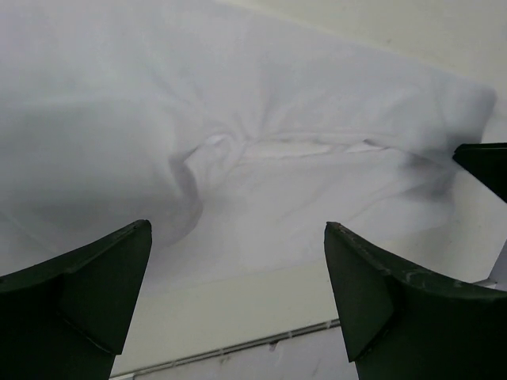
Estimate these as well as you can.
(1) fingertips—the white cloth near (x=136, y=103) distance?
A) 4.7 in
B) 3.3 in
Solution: A) 4.7 in
